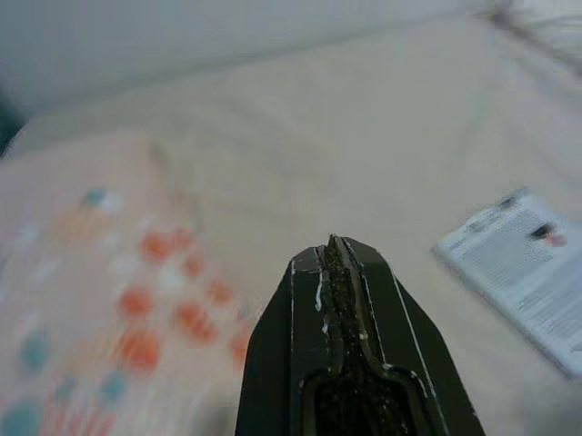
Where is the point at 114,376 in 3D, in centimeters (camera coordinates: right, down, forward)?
(-13.0, 11.4, 26.6)

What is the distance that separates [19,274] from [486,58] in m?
0.915

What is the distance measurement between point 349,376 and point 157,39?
3.124 ft

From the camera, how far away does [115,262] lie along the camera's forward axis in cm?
33.5

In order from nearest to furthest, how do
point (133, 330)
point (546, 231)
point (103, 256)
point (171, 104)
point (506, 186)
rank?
1. point (133, 330)
2. point (103, 256)
3. point (546, 231)
4. point (506, 186)
5. point (171, 104)

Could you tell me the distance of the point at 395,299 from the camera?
0.234 ft

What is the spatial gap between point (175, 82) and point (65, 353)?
29.64 inches

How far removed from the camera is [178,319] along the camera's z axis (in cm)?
30.8

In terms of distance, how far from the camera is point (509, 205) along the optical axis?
0.508 m

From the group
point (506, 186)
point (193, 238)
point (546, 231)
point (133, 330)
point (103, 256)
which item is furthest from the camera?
point (506, 186)

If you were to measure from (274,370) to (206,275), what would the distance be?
1.027 ft

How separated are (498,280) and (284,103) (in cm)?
54.3

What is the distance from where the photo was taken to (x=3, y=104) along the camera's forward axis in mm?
834

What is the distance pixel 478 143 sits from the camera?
1.983 ft

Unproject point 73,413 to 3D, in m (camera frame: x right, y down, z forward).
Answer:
(-0.152, 0.134, 0.253)

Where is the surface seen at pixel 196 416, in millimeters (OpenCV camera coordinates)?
(-69, 142, 263)

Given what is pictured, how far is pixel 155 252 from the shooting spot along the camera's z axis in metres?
0.356

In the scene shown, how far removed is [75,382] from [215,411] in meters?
0.103

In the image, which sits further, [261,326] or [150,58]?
[150,58]

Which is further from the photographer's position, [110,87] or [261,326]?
[110,87]

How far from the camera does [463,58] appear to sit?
80.7cm

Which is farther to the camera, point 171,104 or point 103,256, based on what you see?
point 171,104

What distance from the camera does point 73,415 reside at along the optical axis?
25.2cm
